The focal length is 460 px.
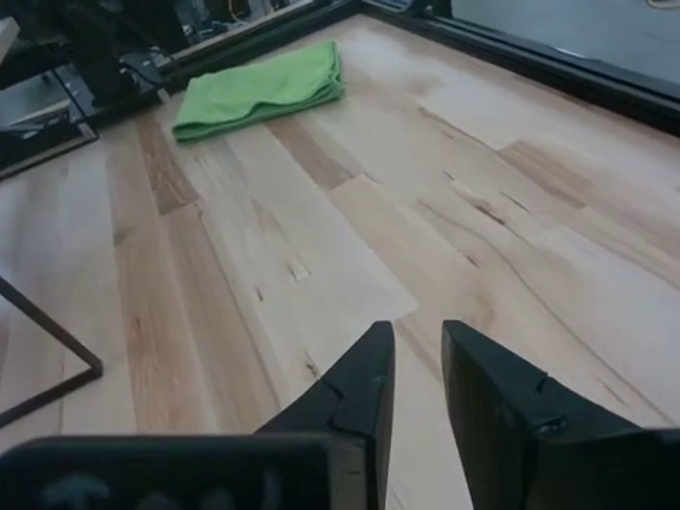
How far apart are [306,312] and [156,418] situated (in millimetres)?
105

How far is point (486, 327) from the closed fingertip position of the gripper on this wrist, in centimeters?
15.5

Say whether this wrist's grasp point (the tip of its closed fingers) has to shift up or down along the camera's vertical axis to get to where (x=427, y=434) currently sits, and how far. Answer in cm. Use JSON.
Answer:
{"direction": "down", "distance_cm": 6.7}

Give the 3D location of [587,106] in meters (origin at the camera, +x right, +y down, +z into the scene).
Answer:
(0.205, -0.123, 0.365)

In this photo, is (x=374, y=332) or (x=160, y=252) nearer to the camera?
(x=374, y=332)

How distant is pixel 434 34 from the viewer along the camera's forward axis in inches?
21.23

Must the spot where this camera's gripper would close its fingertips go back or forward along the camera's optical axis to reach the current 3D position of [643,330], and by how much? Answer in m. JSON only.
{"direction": "forward", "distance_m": 0.112}

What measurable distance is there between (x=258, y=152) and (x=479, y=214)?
9.61 inches

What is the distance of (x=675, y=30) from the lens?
6.755 ft

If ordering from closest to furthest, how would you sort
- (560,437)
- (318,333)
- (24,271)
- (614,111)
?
(560,437) < (318,333) < (614,111) < (24,271)

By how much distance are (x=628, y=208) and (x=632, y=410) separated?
13.8 centimetres

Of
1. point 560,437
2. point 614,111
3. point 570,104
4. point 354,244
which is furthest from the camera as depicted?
point 570,104

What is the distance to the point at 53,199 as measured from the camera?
515 millimetres

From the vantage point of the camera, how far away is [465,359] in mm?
82

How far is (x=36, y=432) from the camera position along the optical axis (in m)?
0.29

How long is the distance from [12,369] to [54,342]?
1.21 inches

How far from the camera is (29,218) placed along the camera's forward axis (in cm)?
49.8

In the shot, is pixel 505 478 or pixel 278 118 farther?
pixel 278 118

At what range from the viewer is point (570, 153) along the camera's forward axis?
0.33m

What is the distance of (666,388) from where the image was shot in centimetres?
19.8

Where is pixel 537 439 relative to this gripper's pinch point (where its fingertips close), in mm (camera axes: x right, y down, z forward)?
(6, 4, -53)

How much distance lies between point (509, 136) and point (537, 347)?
0.658 ft

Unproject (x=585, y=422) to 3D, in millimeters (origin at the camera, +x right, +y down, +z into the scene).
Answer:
(32, 22, 57)

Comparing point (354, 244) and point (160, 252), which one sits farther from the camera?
point (160, 252)

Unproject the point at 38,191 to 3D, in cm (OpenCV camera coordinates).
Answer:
(-33.8, -7.1, 54.1)

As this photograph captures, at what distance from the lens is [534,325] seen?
0.790ft

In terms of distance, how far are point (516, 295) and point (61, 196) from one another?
19.07 inches
